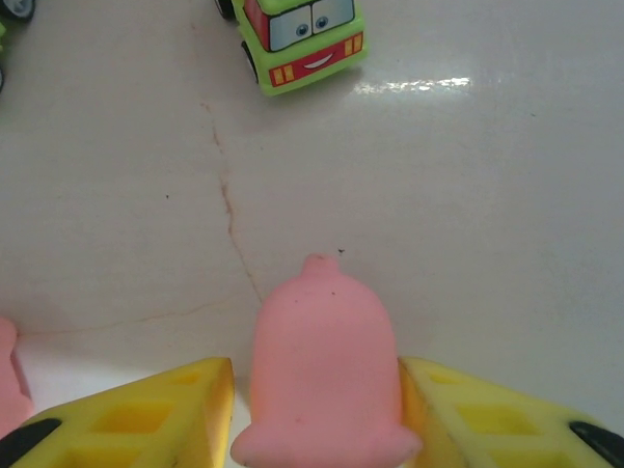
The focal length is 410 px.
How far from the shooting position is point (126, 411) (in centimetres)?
7.1

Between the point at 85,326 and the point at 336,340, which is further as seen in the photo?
the point at 85,326

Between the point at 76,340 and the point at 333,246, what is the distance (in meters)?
0.068

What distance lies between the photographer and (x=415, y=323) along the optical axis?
0.099 m

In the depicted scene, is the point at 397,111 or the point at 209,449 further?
the point at 397,111

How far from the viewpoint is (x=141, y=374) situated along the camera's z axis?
0.098 meters

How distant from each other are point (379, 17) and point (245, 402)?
108 mm

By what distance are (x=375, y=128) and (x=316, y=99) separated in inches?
0.70

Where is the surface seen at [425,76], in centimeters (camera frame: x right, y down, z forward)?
(3.1, -4.3, 11.0)

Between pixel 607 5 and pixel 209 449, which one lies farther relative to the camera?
pixel 607 5

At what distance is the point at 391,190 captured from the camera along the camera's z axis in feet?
0.345

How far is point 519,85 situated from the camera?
110 millimetres

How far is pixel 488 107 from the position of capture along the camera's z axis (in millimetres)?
109

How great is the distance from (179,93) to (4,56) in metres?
0.052

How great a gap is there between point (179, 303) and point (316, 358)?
4.3 centimetres

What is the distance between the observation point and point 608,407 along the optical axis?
0.095 m

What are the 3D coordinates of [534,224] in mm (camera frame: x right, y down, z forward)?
(56, -2, 103)

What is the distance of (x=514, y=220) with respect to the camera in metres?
0.103

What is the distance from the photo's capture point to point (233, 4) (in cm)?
10.0

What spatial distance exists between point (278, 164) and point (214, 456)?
2.69 inches

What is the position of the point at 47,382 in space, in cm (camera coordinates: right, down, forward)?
(-6.4, 3.6, 9.8)
